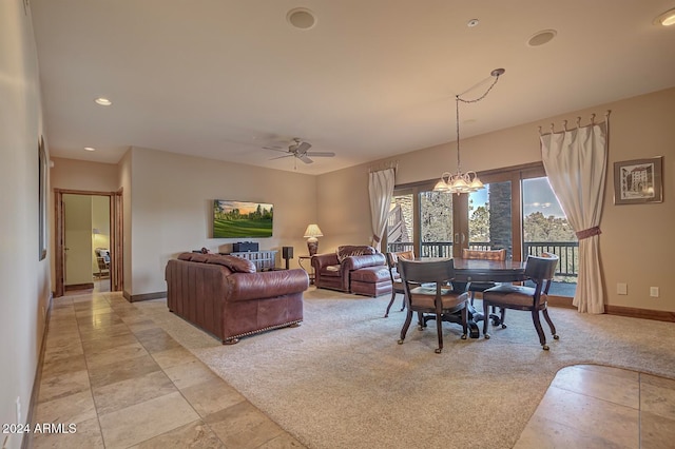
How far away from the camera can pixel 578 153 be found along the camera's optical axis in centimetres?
438

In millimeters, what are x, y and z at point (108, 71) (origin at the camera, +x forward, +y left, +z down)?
(3121, 2303, -1541)

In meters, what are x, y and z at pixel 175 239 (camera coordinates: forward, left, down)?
(6.07, 3.16, 0.30)

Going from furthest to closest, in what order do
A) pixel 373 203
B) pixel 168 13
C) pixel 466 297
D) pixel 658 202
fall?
pixel 373 203 > pixel 658 202 > pixel 466 297 > pixel 168 13

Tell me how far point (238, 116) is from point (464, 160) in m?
3.88

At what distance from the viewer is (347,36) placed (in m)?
2.64

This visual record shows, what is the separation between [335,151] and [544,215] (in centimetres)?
380

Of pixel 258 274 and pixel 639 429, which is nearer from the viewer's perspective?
pixel 639 429

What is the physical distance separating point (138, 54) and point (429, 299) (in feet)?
11.8

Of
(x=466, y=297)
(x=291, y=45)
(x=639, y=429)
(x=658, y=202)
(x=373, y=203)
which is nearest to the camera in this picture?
(x=639, y=429)

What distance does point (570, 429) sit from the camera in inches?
71.0

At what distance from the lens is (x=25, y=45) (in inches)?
80.8

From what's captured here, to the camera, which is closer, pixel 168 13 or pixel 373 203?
pixel 168 13

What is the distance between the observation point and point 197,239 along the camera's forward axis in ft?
20.9

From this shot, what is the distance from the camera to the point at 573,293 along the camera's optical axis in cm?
457

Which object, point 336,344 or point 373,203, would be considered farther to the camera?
point 373,203

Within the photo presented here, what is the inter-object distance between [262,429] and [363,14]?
2.93 metres

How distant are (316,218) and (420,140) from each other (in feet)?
12.5

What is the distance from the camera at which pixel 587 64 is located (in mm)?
3182

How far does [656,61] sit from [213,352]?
5.32 m

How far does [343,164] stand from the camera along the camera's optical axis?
295 inches

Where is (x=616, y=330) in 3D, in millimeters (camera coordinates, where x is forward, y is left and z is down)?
(3463, -3107, 1181)

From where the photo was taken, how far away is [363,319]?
160 inches
